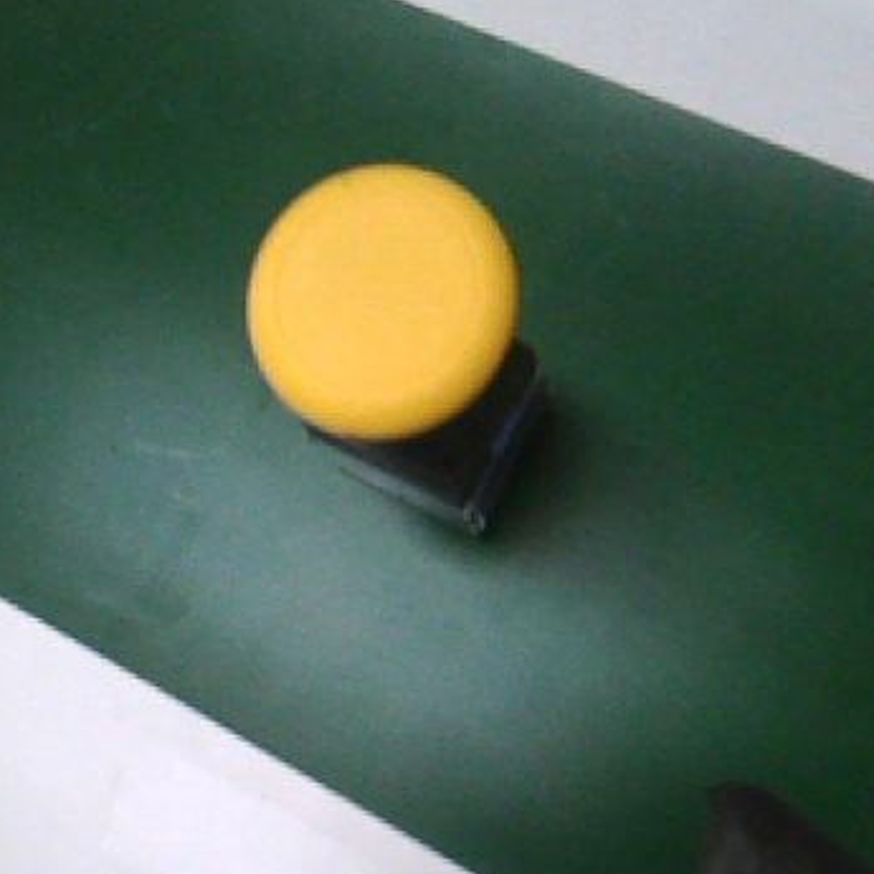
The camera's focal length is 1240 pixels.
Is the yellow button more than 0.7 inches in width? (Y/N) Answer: Y
